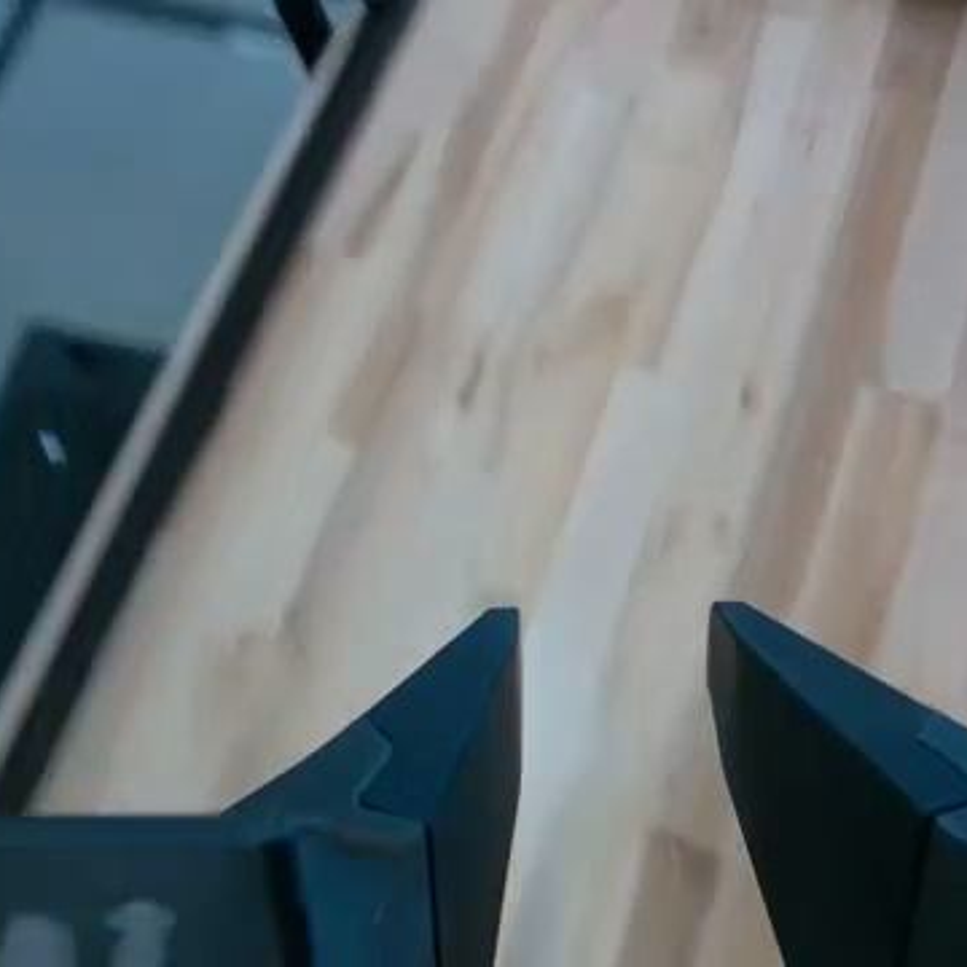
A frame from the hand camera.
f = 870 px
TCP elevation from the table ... 13.9 in
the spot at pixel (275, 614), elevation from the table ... 0.0 in
